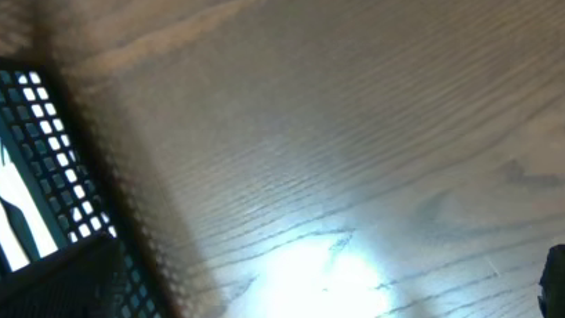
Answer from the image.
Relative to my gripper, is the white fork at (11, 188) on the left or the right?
left

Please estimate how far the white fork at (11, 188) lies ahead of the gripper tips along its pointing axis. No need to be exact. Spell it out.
twenty centimetres

